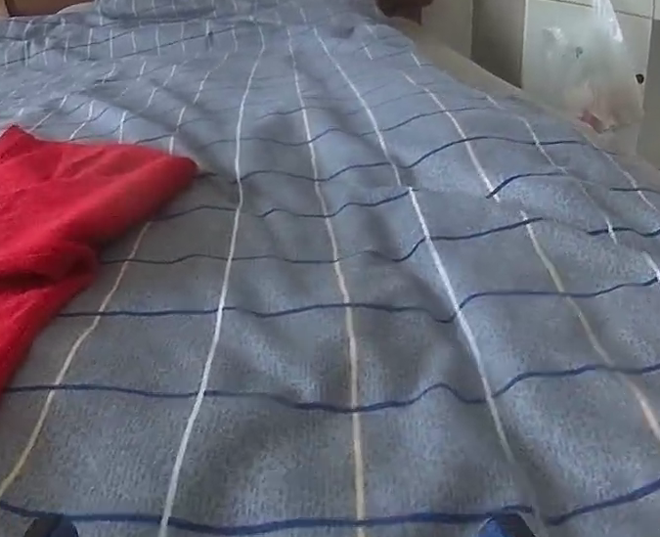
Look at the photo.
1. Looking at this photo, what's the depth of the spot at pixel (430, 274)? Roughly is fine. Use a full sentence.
As far as I can tell, the spot at pixel (430, 274) is 253mm from the camera.
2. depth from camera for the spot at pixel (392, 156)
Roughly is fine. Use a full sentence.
The depth of the spot at pixel (392, 156) is 373mm.
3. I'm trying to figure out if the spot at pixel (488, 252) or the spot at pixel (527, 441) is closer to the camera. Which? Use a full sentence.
Of the spot at pixel (527, 441) and the spot at pixel (488, 252), the one nearer the lens is the spot at pixel (527, 441).
